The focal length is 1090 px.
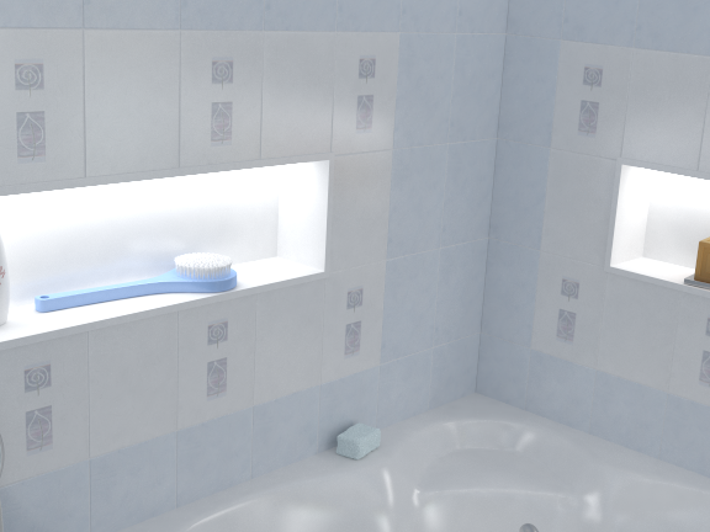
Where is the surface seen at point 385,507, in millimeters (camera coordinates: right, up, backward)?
(87, -693, -3124)

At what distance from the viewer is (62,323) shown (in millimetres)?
2539

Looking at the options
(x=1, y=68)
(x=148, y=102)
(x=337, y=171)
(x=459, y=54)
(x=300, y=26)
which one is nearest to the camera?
(x=1, y=68)

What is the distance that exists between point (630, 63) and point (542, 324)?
34.9 inches

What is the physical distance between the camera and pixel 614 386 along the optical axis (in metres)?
3.36

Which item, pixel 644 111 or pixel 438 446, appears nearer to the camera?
pixel 644 111

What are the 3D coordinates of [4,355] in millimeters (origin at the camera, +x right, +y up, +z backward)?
(-753, -193, -2419)

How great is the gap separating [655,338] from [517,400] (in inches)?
23.3

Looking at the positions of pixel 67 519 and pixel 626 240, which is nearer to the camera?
pixel 67 519

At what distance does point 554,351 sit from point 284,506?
1.04 meters

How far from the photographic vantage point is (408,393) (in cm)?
349

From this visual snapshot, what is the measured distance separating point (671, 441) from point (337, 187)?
127 cm

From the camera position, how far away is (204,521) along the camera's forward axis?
2.84 metres

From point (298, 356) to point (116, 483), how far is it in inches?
24.6

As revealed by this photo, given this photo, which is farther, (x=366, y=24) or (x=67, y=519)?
(x=366, y=24)

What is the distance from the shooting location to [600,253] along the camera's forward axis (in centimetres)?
332

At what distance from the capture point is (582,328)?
3.41 meters

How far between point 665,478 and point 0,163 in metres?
2.03

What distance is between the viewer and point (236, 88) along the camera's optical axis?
271 cm

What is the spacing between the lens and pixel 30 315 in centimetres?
258

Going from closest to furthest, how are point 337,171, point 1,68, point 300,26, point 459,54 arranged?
point 1,68 < point 300,26 < point 337,171 < point 459,54

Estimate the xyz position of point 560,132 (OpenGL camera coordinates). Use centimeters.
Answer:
(64, 42, -336)

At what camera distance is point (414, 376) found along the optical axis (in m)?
3.49
